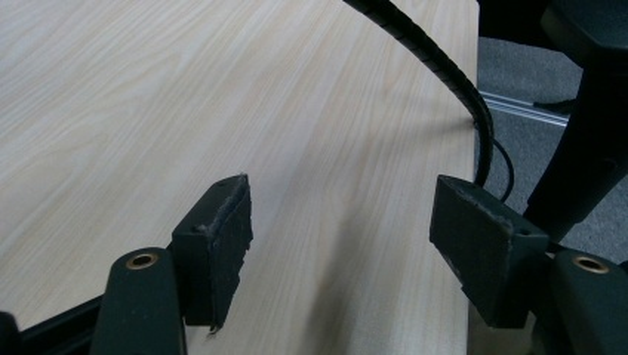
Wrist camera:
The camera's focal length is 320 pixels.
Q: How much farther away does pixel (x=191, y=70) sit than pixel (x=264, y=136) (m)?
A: 0.036 meters
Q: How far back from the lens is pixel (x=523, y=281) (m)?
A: 0.070 meters
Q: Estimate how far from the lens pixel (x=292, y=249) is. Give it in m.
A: 0.167 meters
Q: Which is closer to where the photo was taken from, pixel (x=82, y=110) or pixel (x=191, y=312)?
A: Pixel (x=191, y=312)
